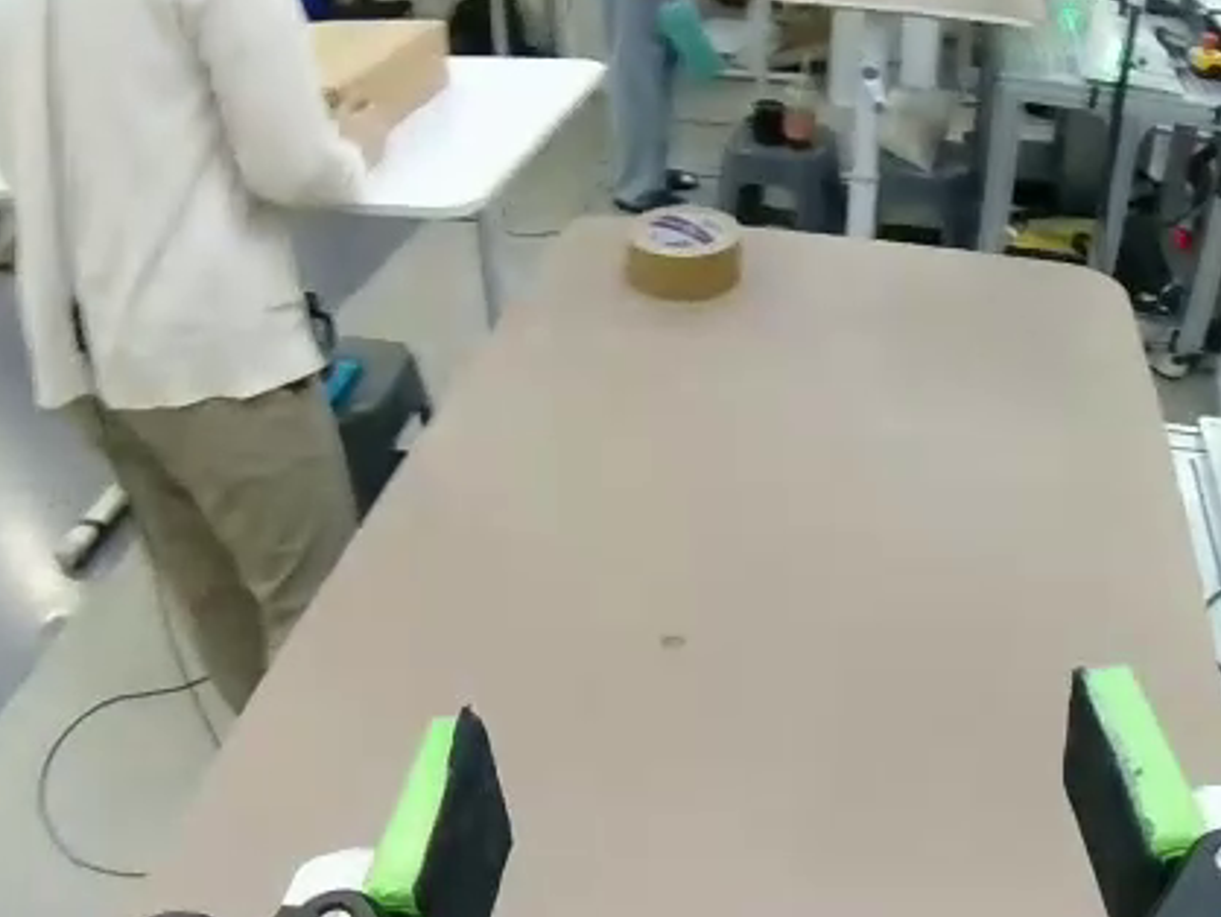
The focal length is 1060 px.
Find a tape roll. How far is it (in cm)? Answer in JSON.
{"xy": [682, 252], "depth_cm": 96.9}
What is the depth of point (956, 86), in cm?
289.0
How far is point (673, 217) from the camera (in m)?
1.029
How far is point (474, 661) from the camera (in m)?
0.634
